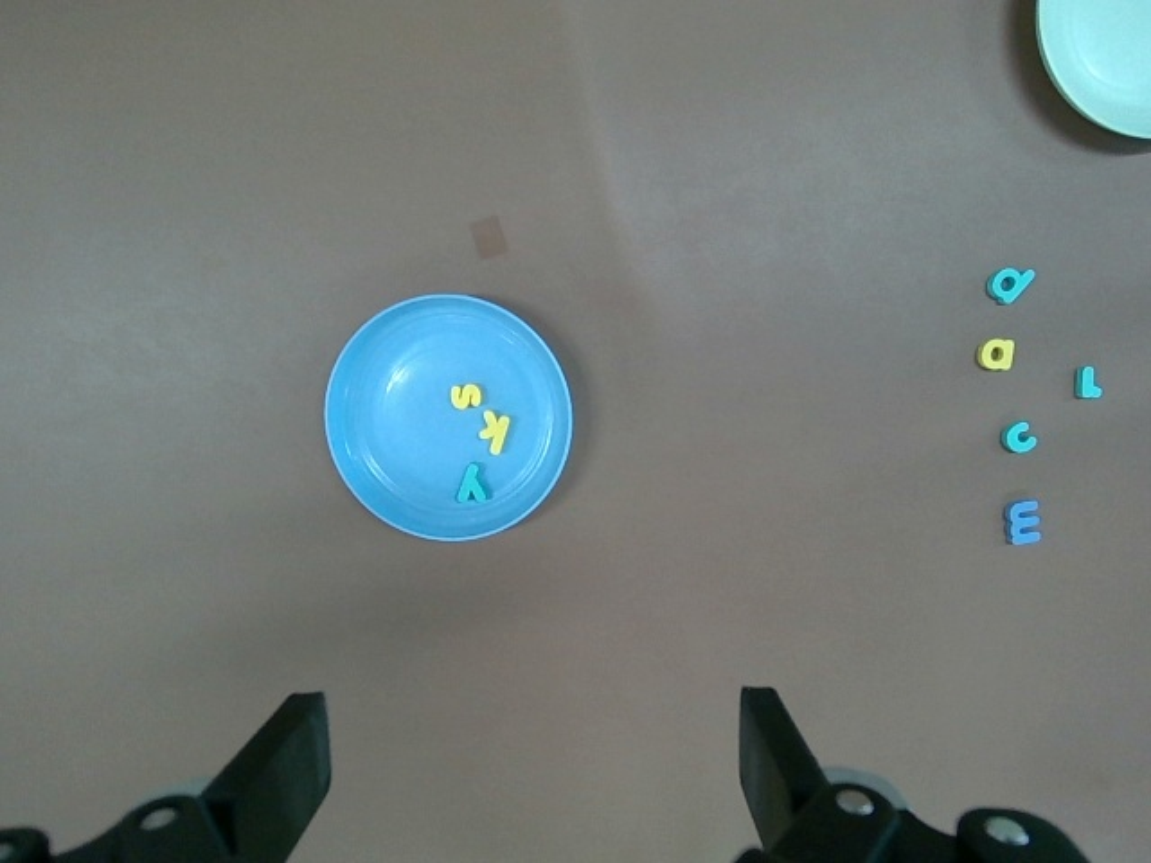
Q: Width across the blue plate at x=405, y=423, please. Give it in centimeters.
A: 20 centimeters
